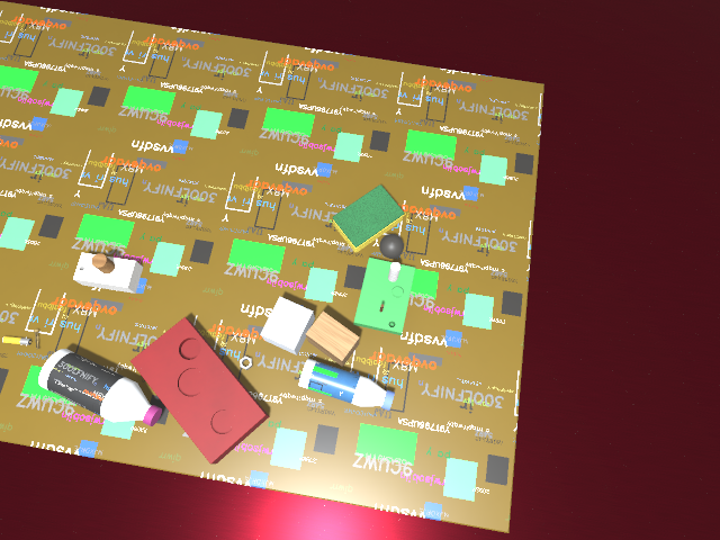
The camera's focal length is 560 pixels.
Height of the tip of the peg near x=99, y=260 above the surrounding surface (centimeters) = 3
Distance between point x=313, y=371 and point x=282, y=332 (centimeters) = 8
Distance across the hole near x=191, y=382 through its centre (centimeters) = 4
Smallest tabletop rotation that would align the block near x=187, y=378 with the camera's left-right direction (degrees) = 48
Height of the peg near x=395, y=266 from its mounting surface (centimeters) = 6
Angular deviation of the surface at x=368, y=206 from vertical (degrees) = 90
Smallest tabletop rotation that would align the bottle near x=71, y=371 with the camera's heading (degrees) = 69
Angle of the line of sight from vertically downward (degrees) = 18
